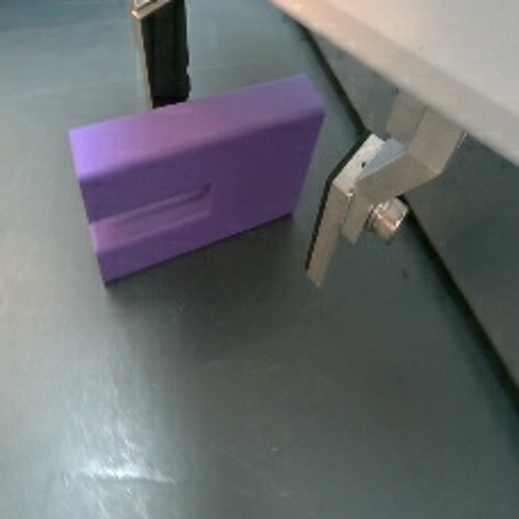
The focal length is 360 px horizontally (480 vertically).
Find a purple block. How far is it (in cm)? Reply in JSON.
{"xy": [165, 183], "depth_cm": 13.6}
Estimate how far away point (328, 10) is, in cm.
7.1
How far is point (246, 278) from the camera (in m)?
0.169
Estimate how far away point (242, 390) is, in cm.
14.5
